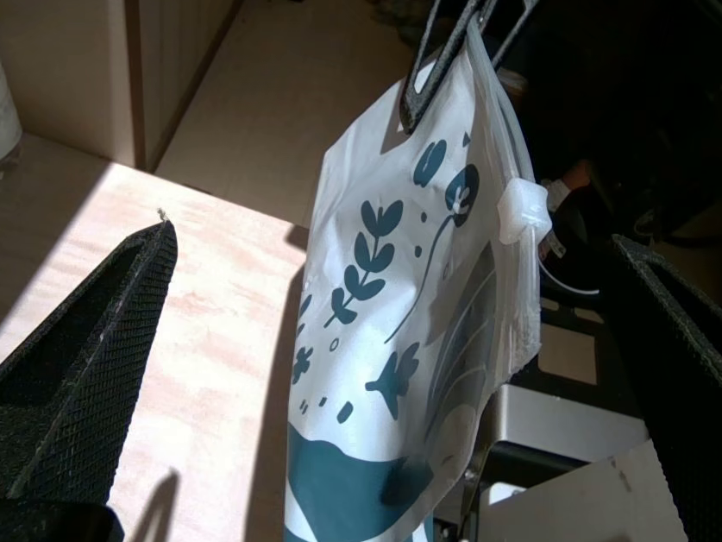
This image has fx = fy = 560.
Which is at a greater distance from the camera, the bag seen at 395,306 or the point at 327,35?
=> the point at 327,35
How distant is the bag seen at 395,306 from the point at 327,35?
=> about 174.5 centimeters
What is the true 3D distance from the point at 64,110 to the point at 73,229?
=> about 7.9 centimeters
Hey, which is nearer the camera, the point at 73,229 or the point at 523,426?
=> the point at 73,229
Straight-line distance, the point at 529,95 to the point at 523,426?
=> about 104.6 centimeters
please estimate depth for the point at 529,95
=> about 132.7 centimeters
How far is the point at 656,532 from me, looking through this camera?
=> about 25.0 centimeters
